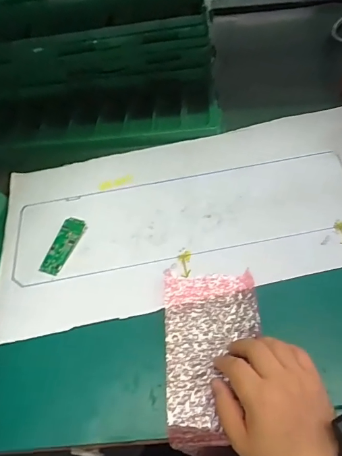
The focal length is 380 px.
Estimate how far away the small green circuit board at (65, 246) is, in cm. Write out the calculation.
Edges: (79, 219), (45, 273)
True size ≈ 7.7 cm
Apparent size = √((79 − 45)² + (273 − 219)²) = 64 px
Distance = focal length × true size ÷ apparent size = 380 × 7.7 ÷ 64 = 45.7 cm
